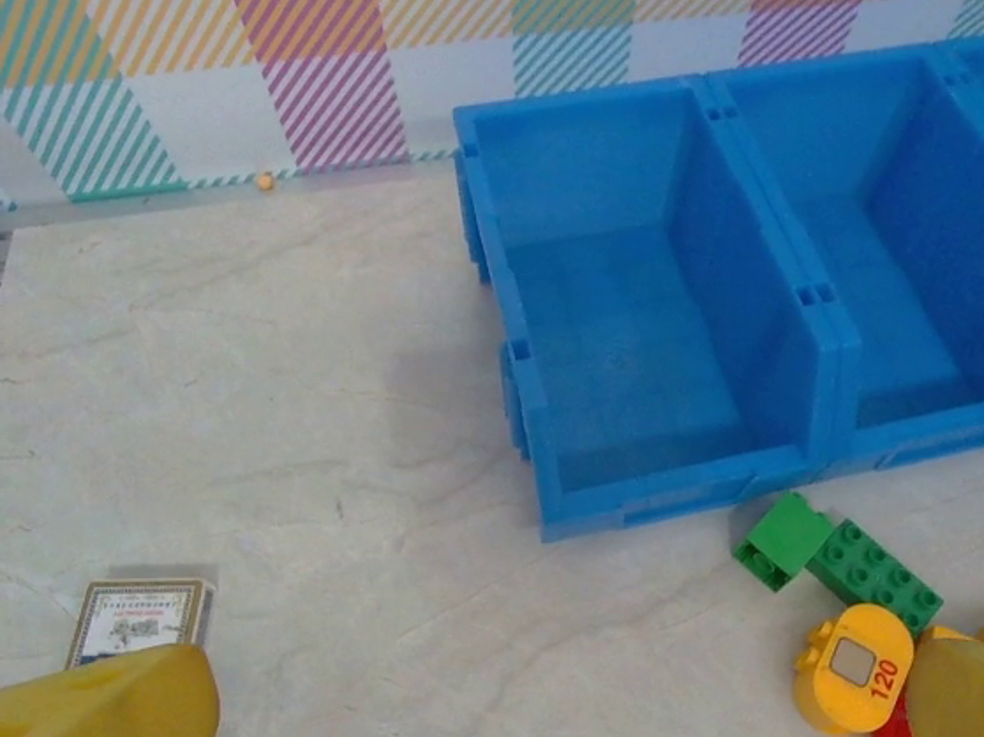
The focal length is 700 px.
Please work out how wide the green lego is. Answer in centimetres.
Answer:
3.3
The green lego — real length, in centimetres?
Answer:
4.8
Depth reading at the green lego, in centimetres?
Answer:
36.4
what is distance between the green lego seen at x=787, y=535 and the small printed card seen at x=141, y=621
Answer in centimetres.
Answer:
33.6
